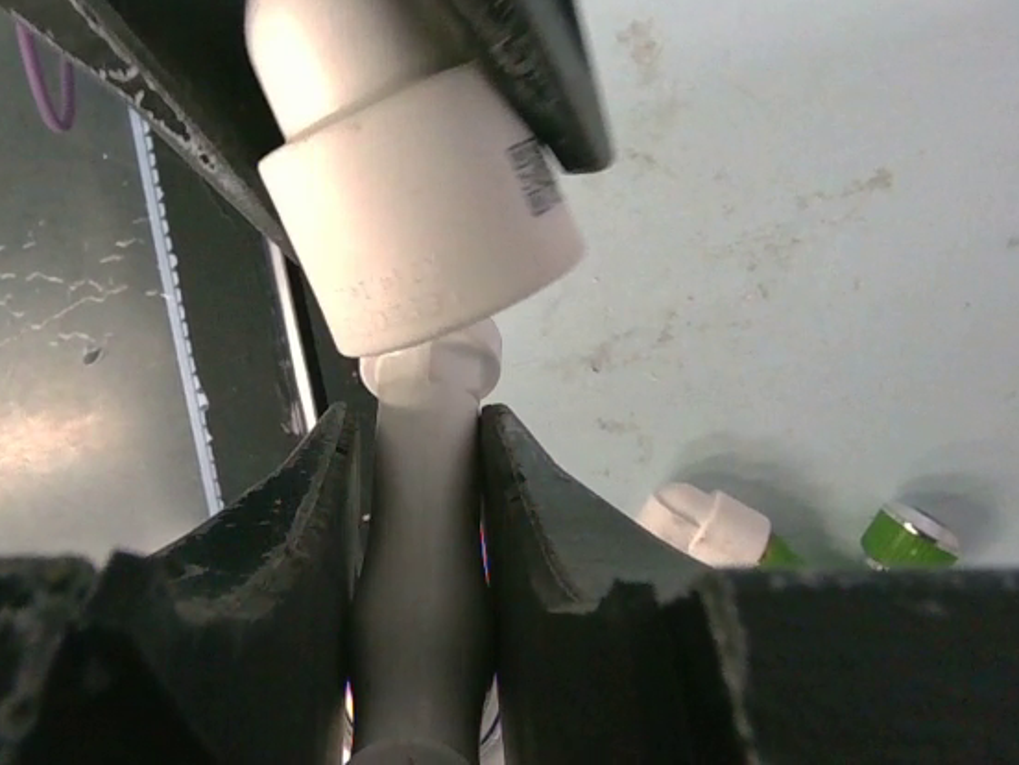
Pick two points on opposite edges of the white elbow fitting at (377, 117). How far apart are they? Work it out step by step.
Actual size ≈ 3.1 cm
Edge pixels: (260, 170), (481, 71)
Apparent size = √((481 - 260)² + (170 - 71)²) = 242 px
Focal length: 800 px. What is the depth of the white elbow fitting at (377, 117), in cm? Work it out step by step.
Distance = focal length · actual size / apparent size = 800 · 3.1 / 242 = 10.2 cm
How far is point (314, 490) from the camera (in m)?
0.101
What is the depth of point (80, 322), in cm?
50.4
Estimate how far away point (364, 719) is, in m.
0.097
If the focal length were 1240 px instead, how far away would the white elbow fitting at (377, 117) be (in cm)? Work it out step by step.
Distance = focal length · actual size / apparent size = 1240 · 3.1 / 242 = 15.9 cm
